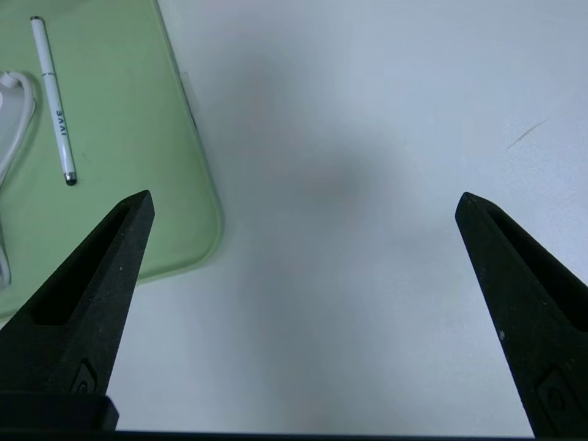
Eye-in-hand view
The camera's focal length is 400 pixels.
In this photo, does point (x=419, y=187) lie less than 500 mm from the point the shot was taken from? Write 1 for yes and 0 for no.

1

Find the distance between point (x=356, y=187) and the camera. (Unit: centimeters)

26.8 cm.

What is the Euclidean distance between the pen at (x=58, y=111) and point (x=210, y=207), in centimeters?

15.6 cm.

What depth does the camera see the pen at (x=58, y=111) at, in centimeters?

31.5 cm.

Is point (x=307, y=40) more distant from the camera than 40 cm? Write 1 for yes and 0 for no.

0

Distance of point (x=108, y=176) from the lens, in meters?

0.315 m.

